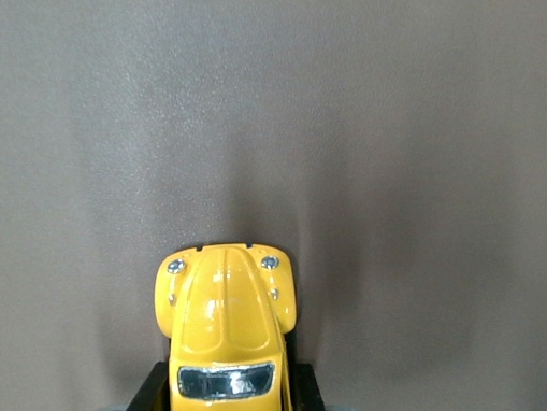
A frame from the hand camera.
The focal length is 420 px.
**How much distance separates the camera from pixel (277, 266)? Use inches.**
about 5.3 in

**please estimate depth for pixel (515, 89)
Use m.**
about 0.147 m

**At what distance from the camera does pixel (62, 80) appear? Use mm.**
about 141 mm

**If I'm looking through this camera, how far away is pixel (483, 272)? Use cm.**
about 15.2 cm

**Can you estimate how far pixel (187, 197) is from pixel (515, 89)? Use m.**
about 0.119 m

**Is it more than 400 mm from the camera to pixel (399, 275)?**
no

